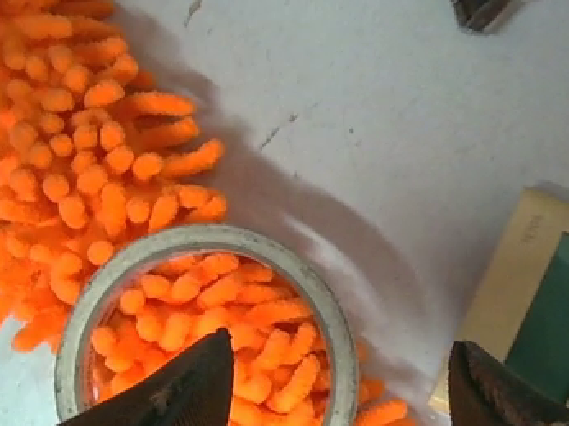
Q: how far is it the surface at x=18, y=305 to the surface at x=400, y=72
In cm, please. Leave out the unit.
A: 14.8
Q: Range to the surface at x=320, y=163? In cm, please. Leave out the unit.
A: 23.2
Q: The surface at x=18, y=305 — depth? In cm, please. Leave out the unit.
A: 21.2
Q: Compute the depth of the surface at x=99, y=49 in camera coordinates. In cm, please. Leave out the unit.
A: 23.1
Q: What distance is the surface at x=59, y=179 from the camera at? In cm, please. Leave out the unit.
A: 20.8
Q: What depth does the camera see the surface at x=87, y=66 at? In cm, please. Leave out the unit.
A: 23.2
